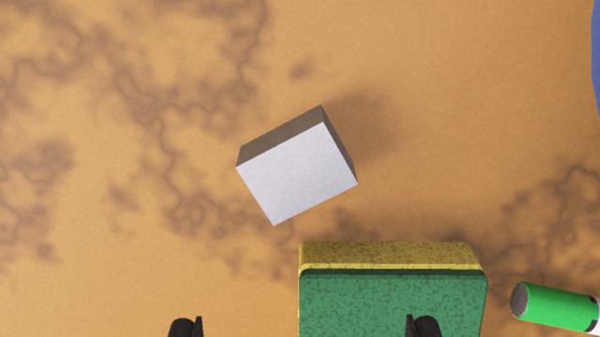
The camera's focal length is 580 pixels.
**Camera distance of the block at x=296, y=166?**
Around 18.5 cm.

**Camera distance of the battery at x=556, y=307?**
Around 21.5 cm.

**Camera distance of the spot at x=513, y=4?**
Around 18.4 cm.

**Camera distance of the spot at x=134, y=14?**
Around 18.4 cm.

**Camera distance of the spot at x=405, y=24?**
Around 18.6 cm.

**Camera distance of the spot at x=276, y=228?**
Around 21.6 cm.

